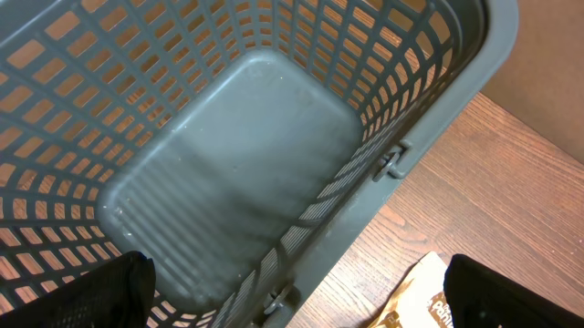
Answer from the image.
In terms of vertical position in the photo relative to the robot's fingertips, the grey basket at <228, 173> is further up.
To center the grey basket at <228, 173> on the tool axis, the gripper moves 3.8 inches to the left and 5.1 inches down.
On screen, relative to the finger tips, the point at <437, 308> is lower.
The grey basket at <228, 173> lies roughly 13.9 inches from the fingertips.
